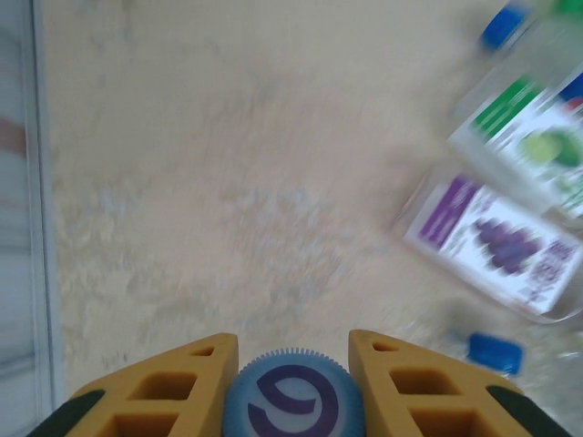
**Question:** Point to a blue-capped bottle.
**Answer:** (293,405)

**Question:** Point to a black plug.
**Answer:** I'd need a view that shows the black plug, and this one doesn't.

